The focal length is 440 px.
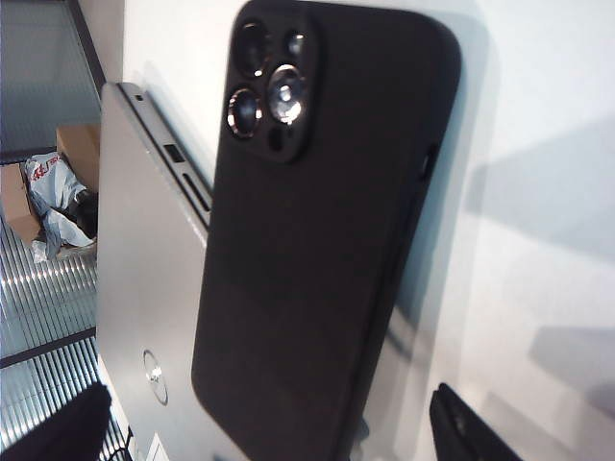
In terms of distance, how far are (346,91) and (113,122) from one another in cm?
17.6

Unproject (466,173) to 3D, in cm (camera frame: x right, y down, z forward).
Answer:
(3.8, -1.4, 10.9)

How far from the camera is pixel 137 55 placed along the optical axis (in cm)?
24.9

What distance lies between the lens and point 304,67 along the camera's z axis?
4.93 inches

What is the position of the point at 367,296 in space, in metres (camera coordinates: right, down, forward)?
(0.015, 0.019, 0.124)

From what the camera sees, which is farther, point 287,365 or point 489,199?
point 287,365

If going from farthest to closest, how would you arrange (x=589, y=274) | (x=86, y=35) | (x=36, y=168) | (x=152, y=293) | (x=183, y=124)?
(x=86, y=35), (x=36, y=168), (x=152, y=293), (x=183, y=124), (x=589, y=274)

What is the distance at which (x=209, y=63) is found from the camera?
192mm

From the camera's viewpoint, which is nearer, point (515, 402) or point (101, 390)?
point (101, 390)

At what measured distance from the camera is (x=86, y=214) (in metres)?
1.419

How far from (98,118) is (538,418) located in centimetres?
266.6

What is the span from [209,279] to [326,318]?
62 millimetres

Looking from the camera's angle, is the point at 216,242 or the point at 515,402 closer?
the point at 515,402

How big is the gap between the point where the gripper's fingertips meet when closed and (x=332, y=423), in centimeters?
5.1

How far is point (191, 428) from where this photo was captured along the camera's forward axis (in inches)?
10.61

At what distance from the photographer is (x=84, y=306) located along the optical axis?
6.987ft

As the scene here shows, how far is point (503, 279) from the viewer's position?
108 mm

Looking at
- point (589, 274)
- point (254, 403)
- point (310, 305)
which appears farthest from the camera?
point (254, 403)

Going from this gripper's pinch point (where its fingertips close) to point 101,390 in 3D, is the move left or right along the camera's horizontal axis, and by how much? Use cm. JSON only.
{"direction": "left", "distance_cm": 3.6}

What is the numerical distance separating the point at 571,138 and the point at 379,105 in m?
0.044

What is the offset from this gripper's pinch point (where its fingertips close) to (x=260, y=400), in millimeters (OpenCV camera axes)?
(-10, 26, 67)

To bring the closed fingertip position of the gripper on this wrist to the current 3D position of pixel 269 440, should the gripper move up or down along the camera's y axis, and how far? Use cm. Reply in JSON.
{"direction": "down", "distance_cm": 4.1}

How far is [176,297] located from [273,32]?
0.506ft

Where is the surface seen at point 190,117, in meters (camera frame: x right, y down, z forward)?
(-0.061, -0.055, 0.217)

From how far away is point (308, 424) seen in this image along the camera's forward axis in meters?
0.146

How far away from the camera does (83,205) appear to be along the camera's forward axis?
1399 millimetres

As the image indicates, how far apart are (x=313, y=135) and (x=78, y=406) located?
90 millimetres
